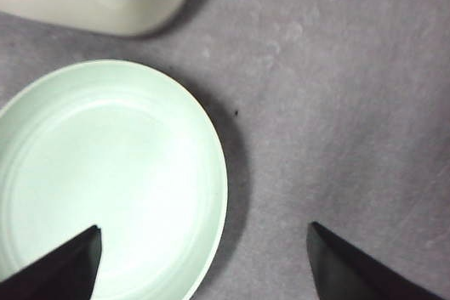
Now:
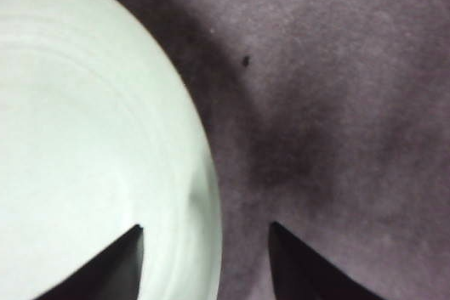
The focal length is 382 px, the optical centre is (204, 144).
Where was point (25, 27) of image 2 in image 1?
[118, 97]
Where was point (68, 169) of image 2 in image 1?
[136, 171]
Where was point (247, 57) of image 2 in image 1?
[237, 110]
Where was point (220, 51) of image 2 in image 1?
[223, 108]
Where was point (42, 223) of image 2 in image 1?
[117, 204]
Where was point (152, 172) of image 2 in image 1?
[186, 169]
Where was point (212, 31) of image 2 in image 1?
[218, 98]
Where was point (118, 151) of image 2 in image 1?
[166, 160]
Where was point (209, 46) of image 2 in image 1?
[217, 105]
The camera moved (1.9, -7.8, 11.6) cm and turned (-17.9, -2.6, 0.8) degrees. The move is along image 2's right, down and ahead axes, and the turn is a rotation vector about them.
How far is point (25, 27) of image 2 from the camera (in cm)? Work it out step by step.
Match in image 1: (118, 97)
Lens distortion: small
With the camera's turn undone = (118, 97) rotated by (17.9, 2.6, -0.8) degrees = (127, -31)
Disparity in x = 127 − 25 = 102 px
Pixels from centre = 127 − 204 = -77 px
Depth = (focal length × move right − pixels from centre × move ahead) ÷ disparity = (382 × 1.9 − (-77) × 11.6) ÷ 102 = (725.8 − (-893.2)) ÷ 102 = 1619 ÷ 102 = 15.9 cm
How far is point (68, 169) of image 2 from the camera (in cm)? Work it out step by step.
Match in image 1: (136, 171)
Lens distortion: small
With the camera's turn undone = (136, 171) rotated by (17.9, 2.6, -0.8) degrees = (152, 51)
Disparity in y = 51 − 169 = -118 px
Pixels from centre = 51 − 144 = -93 px
Depth = (focal length × move down − pixels from centre × move ahead) ÷ disparity = (382 × (-7.8) − (-93) × 11.6) ÷ (-118) = (-2979.6 − (-1078.8)) ÷ (-118) = -1900.8 ÷ (-118) = 16.1 cm
